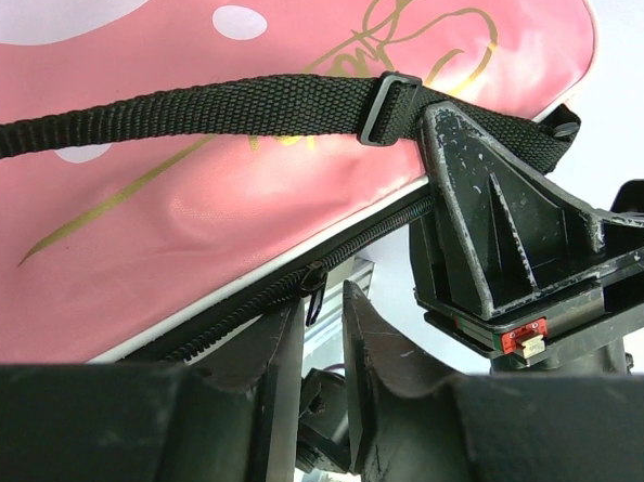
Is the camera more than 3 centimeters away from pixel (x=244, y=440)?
yep
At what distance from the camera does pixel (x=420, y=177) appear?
Approximately 15.4 centimeters.
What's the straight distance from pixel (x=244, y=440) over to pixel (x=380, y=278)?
I get 68.1 centimeters.
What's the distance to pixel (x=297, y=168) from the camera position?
Roughly 13.2 centimeters from the viewpoint.
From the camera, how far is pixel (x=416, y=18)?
Around 15.8 centimeters.
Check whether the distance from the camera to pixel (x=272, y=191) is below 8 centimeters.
nope
